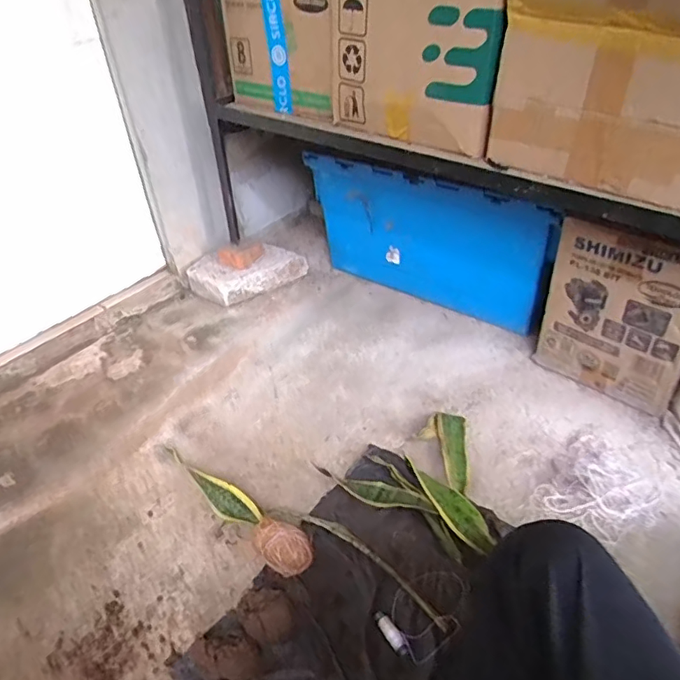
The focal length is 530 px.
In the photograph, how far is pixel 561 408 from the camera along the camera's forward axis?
3.129ft

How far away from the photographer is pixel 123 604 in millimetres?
749

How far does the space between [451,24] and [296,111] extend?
1.277ft

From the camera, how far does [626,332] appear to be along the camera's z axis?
87.9cm

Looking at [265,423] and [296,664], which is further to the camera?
[265,423]

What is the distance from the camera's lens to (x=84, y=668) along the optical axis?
2.241 feet

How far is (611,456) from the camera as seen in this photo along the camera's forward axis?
859mm

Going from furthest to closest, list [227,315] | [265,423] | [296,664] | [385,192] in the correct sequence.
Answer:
[227,315] > [385,192] > [265,423] > [296,664]

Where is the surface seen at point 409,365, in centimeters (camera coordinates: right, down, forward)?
(14.4, 5.3, 109.7)

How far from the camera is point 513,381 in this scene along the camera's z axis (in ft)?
3.320

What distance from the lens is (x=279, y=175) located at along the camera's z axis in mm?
1516

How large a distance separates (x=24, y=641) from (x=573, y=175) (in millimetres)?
998

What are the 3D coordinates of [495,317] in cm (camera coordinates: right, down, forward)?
(34.9, -4.9, 119.0)

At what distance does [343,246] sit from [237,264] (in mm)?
266

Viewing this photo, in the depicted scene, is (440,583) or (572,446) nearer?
(440,583)

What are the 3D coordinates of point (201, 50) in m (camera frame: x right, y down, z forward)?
(-0.300, -0.628, 1.151)

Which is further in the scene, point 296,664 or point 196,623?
point 196,623

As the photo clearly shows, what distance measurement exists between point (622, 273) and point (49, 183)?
1.148 meters

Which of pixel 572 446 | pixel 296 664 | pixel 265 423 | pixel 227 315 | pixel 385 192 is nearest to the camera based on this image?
pixel 296 664

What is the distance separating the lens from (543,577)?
1.757 feet

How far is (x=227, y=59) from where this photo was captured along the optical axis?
1141mm

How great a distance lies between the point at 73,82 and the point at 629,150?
102.3cm

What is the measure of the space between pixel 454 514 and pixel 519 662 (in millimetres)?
263
